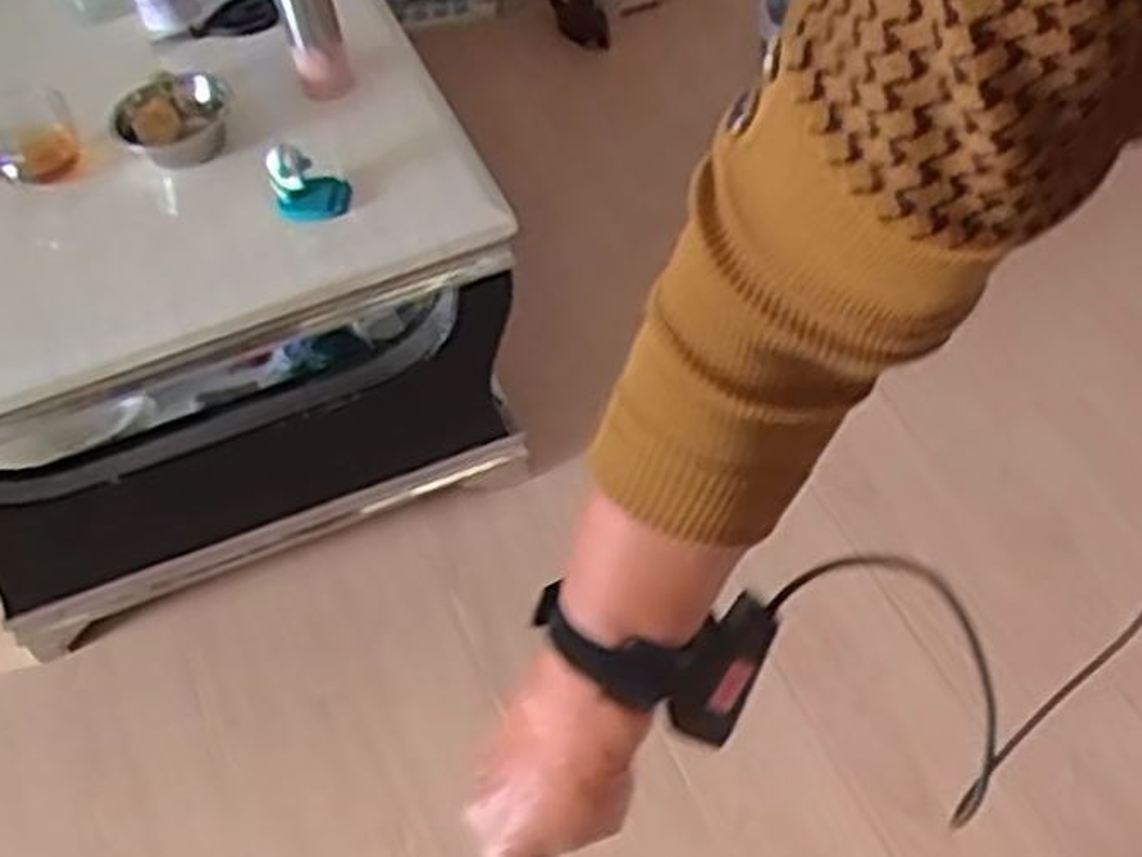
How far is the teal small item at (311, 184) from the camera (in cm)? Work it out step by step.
Opposite edges: (265, 157), (349, 211)
Actual span ≈ 11.1 cm
Span in the image = √((349 - 265)² + (211 - 157)²) = 100 px
Focal length ≈ 1190 px
Depth = focal length × actual span / span in the image = 1190 × 11.1 / 100 = 132.1 cm
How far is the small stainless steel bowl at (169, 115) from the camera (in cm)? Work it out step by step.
Opposite edges: (112, 120), (226, 120)
Actual span ≈ 13.7 cm
Span in the image = 226 - 112 = 114 px
Depth = focal length × actual span / span in the image = 1190 × 13.7 / 114 = 143.0 cm
